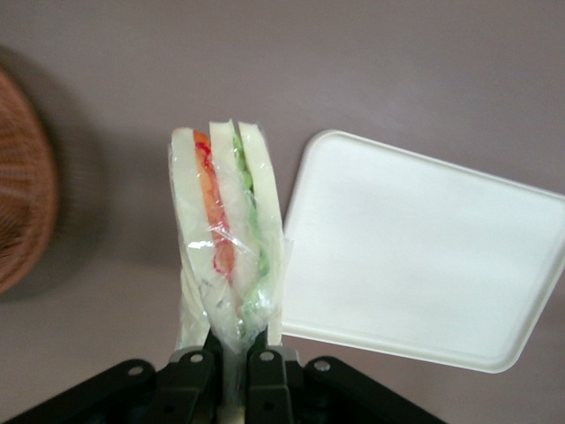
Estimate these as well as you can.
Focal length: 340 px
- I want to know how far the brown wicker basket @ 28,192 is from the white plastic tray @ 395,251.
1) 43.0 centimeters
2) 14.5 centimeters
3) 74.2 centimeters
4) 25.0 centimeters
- 1
